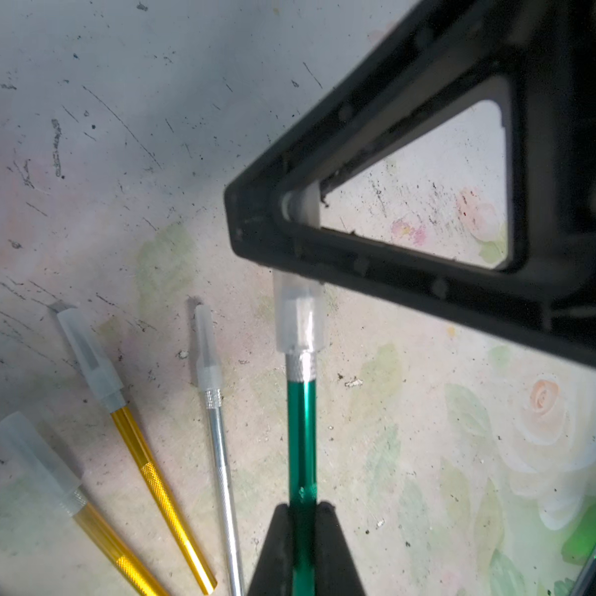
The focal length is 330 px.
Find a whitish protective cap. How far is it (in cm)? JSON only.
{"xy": [97, 367], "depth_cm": 14.6}
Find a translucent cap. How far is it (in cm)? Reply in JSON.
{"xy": [209, 363], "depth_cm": 16.3}
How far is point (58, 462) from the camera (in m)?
0.143
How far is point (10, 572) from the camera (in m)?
0.137
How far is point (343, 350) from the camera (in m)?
0.197
